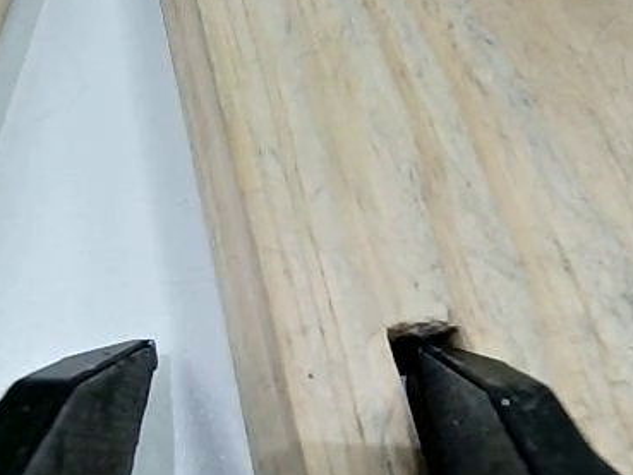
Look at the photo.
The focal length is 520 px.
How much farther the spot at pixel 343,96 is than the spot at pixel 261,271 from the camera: 2.8 cm.
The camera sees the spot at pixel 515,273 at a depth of 10.1 cm.
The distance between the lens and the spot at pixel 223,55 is 11.2 cm.
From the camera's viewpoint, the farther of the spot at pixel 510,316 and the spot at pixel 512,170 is the spot at pixel 512,170.
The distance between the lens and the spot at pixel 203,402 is 10.3 cm.
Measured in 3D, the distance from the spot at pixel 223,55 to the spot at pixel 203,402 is 7.0 cm.
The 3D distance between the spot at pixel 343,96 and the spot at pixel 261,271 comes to 4.6 cm.
